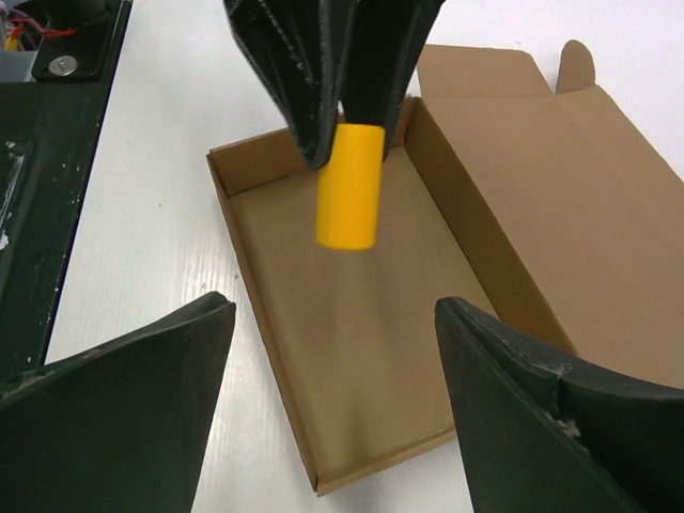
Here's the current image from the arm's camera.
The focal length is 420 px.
the yellow cylinder width (real) ... 2.8cm.
closest between the yellow cylinder and the cardboard ... The yellow cylinder.
the yellow cylinder measured length ... 5.5cm.
